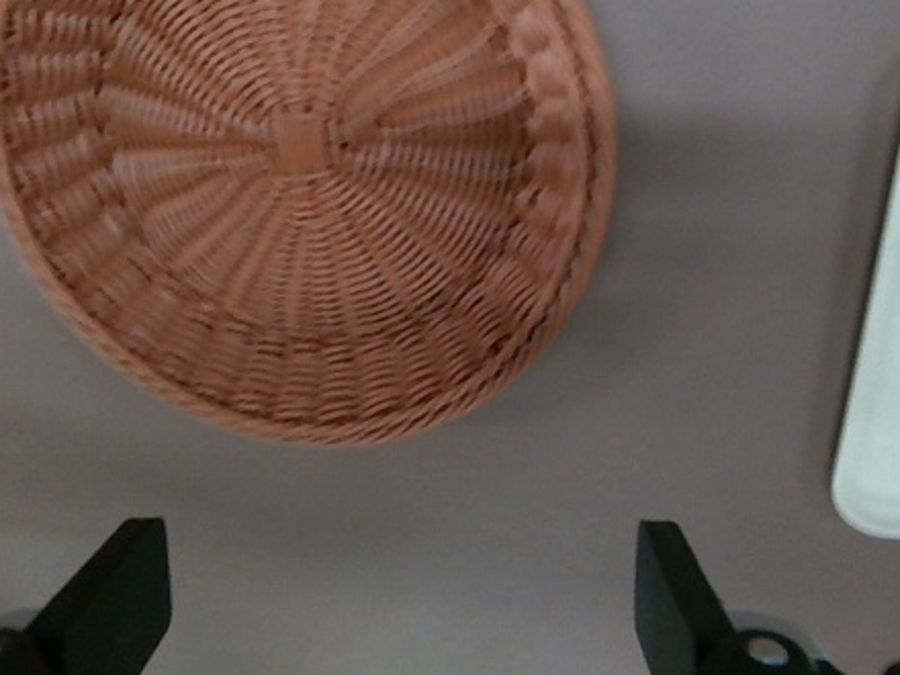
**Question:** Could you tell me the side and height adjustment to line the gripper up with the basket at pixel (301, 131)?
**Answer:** left: 67 mm / up: 83 mm

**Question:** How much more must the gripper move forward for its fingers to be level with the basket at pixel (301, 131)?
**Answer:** 240 mm

